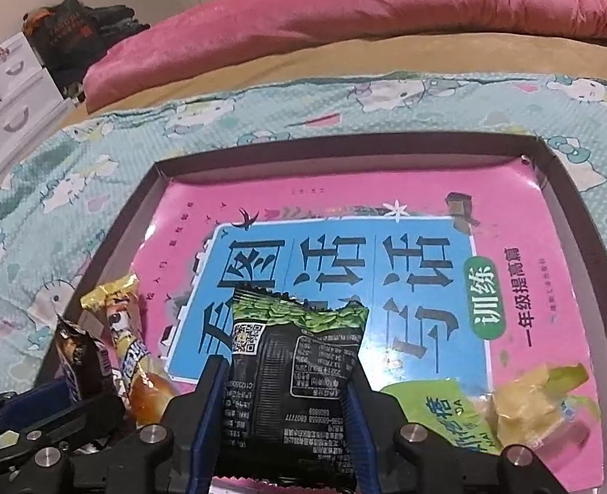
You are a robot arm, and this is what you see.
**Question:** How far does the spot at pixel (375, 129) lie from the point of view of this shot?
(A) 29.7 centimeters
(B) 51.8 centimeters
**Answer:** A

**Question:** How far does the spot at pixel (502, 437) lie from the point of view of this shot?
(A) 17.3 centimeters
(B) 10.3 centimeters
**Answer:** B

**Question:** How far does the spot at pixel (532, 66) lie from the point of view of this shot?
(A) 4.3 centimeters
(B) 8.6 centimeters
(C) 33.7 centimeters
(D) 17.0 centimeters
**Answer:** C

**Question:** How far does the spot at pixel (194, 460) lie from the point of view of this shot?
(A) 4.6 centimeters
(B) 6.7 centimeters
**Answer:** B

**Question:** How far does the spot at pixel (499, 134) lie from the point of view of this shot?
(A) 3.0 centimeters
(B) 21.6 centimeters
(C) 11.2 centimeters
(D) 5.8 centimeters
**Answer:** B

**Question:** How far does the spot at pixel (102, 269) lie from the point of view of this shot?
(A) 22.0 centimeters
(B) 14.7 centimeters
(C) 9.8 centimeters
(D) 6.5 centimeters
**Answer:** A

